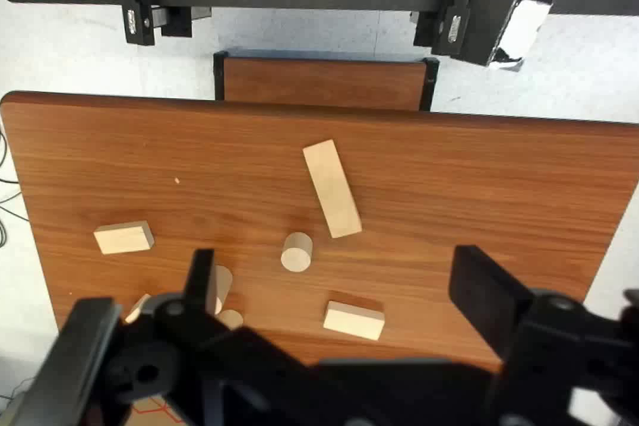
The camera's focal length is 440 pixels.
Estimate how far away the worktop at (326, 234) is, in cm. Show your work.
True size ~ 59.9 cm
Edge pixels: (30, 219), (605, 250)
Apparent size = sqrt((605 - 30)**2 + (250 - 219)**2) = 576 px
Depth = focal length * true size / apparent size = 440 * 59.9 / 576 = 45.8 cm
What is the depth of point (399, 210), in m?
0.418
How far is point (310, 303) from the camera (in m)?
0.493
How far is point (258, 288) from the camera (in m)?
0.498
